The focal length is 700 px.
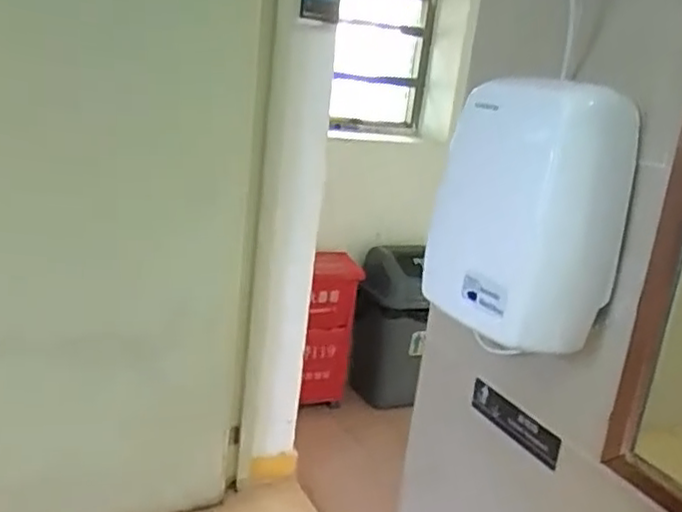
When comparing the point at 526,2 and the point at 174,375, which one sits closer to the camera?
the point at 526,2

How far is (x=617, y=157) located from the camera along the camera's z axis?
0.643 m

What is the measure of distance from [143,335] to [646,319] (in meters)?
1.361

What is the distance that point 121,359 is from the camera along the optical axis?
1713 mm

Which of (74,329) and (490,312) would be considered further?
(74,329)

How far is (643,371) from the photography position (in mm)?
647

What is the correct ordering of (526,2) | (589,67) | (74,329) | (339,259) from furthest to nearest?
(339,259) > (74,329) > (526,2) > (589,67)

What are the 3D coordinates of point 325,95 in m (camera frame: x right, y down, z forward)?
(-0.049, -0.503, 2.181)

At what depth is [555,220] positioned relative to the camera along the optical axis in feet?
2.134

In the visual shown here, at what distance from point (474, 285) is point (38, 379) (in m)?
1.338

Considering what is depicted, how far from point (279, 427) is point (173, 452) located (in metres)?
0.368

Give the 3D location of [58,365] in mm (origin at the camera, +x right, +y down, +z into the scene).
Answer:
(-683, 265, 1685)

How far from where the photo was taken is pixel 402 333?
2407 mm

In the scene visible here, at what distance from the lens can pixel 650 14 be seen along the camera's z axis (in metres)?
0.704

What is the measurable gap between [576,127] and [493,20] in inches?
16.58

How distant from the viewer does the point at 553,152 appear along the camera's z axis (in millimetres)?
637

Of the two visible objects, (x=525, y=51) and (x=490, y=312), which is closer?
(x=490, y=312)

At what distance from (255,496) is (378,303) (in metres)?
0.770

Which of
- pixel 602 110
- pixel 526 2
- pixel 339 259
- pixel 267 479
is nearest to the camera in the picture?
pixel 602 110

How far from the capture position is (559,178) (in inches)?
25.32

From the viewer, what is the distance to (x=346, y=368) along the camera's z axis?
249.4cm

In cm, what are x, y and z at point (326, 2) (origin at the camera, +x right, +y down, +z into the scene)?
(-3.8, -67.2, 184.6)

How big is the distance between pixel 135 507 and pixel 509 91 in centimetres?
145.8
